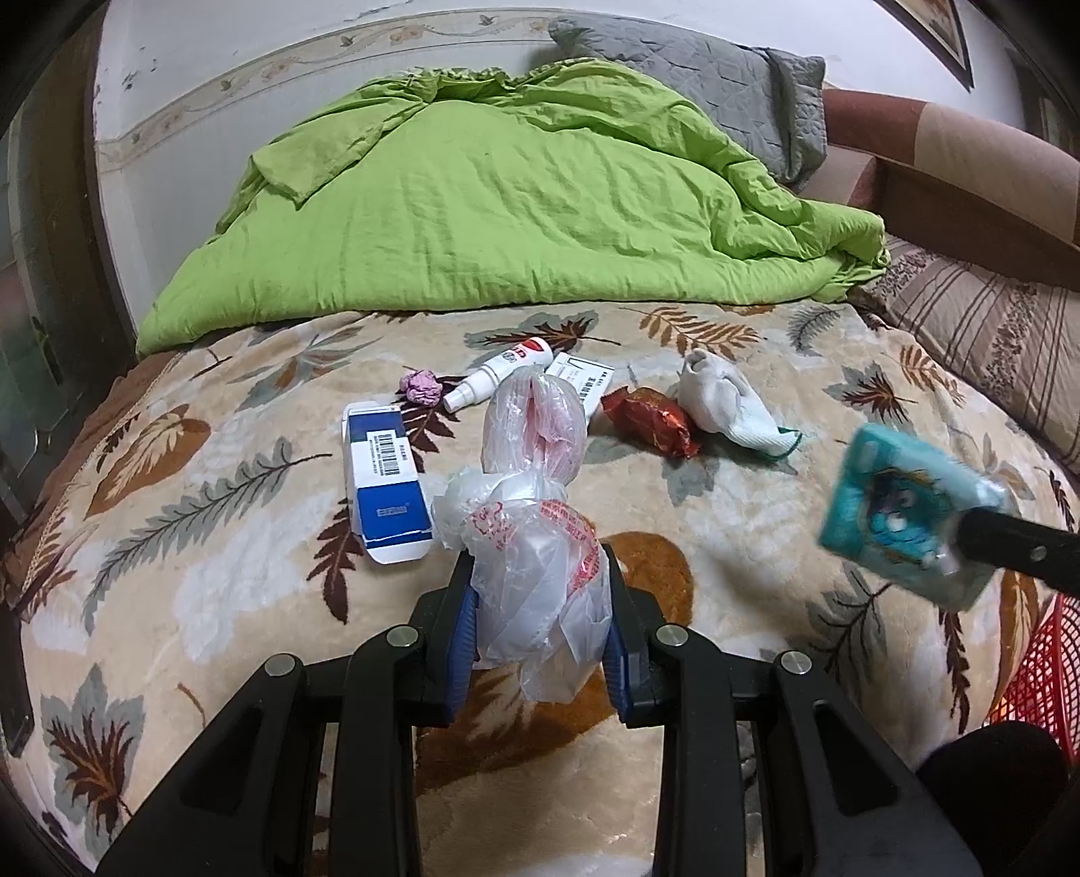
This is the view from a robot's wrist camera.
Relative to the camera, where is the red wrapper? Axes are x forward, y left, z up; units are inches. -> (10.4, -2.9, 0.7)
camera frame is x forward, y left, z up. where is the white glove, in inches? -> (9.7, -4.9, 1.0)
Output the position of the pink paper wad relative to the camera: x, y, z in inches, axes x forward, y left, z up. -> (12.0, 3.5, 1.9)
